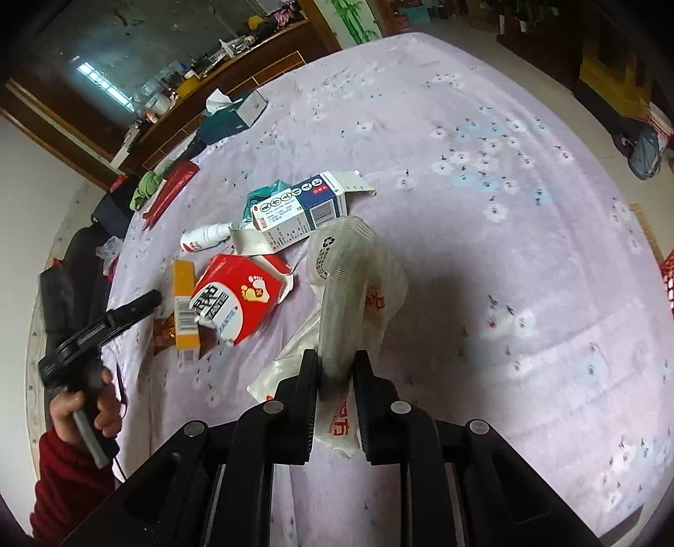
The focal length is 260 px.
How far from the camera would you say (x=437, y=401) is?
0.489 feet

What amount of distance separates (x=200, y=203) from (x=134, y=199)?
0.35m

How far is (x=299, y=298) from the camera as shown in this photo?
223mm

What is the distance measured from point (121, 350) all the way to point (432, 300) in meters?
0.51

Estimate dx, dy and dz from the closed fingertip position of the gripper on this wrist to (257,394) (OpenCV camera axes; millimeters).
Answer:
(-43, 23, 5)

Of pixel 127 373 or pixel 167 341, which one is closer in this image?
pixel 167 341

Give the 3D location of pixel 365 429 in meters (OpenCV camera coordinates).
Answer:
(0.011, 0.044, 0.073)

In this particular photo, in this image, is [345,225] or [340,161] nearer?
[345,225]

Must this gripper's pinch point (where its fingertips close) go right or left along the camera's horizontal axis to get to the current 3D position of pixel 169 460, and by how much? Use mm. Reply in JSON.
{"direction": "left", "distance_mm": 47}

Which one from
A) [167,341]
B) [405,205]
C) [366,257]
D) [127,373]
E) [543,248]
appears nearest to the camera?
[366,257]

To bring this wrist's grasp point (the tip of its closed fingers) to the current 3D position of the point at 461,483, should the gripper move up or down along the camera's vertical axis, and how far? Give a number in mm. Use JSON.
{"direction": "down", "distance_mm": 20}

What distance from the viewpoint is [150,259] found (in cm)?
39.7

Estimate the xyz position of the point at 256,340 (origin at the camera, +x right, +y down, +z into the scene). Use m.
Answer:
(-0.069, 0.045, 0.227)

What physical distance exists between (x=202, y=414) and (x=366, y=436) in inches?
9.10

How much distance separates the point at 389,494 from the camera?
0.443 ft

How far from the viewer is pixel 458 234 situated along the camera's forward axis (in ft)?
0.60

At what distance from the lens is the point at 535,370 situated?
4.92 inches

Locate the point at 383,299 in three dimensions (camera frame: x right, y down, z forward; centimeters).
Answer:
(2.6, 0.5, 12.7)

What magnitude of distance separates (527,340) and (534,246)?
2.84 inches

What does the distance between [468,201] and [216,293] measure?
21.7 centimetres

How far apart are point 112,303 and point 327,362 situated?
1.990 feet

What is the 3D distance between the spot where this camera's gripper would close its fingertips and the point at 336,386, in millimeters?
20

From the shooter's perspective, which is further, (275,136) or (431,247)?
(275,136)

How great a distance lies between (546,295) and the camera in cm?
13.6

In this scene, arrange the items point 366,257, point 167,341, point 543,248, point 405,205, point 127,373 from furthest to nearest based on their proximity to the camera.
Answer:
point 127,373 > point 167,341 > point 405,205 > point 543,248 > point 366,257

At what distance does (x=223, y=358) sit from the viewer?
238 millimetres

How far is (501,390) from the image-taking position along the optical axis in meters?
0.13
